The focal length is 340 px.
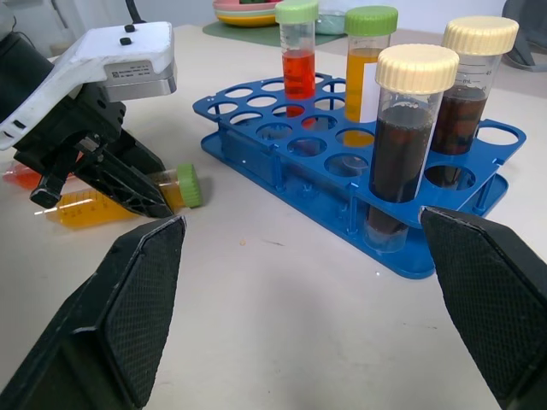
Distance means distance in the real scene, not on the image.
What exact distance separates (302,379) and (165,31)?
19.6 cm

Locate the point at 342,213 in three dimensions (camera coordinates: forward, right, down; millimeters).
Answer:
(243, 53, 6)

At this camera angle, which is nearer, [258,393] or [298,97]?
[258,393]

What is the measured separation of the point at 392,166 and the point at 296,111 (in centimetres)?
14.3

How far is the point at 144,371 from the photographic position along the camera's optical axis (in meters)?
0.069

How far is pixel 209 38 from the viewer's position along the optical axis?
2.255 ft

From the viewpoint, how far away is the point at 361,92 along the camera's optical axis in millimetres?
246

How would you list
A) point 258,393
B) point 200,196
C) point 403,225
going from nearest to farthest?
point 258,393, point 403,225, point 200,196

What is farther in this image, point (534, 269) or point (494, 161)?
point (494, 161)

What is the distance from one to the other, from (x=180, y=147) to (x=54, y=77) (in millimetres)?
178

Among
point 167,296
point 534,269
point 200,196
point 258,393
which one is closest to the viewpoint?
point 534,269

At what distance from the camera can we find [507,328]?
0.213 ft

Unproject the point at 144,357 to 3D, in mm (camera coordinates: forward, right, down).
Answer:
(69, -25, 31)

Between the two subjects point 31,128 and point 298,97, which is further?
point 298,97

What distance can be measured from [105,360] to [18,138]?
16.7cm

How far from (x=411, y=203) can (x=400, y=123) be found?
0.156 ft

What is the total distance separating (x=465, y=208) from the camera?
231 mm

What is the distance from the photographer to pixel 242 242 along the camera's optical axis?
0.233 meters

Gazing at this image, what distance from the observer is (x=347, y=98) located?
259 millimetres

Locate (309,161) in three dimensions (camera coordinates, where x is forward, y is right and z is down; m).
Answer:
(0.222, 0.027, -0.029)

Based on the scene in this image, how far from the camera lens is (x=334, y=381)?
0.157 metres

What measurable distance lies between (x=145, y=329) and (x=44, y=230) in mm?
239

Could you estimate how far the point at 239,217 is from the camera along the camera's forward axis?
10.01 inches
